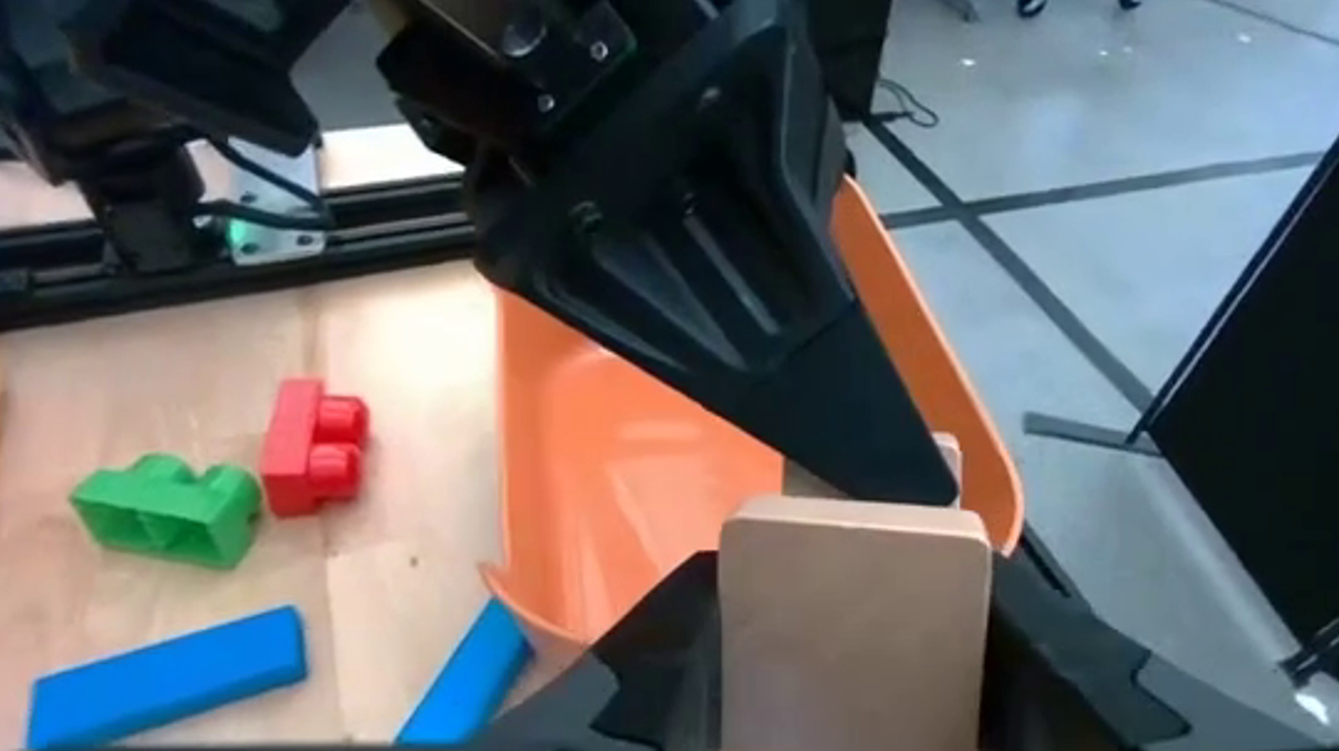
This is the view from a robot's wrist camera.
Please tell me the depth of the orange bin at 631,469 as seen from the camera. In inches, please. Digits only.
16.2
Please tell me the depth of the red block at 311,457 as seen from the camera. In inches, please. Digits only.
14.5
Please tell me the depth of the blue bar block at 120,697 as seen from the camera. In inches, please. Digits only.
11.9
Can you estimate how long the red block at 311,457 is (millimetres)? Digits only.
65
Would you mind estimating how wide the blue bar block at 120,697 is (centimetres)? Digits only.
3.2
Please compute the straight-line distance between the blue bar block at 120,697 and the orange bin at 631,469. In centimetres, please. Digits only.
22.3
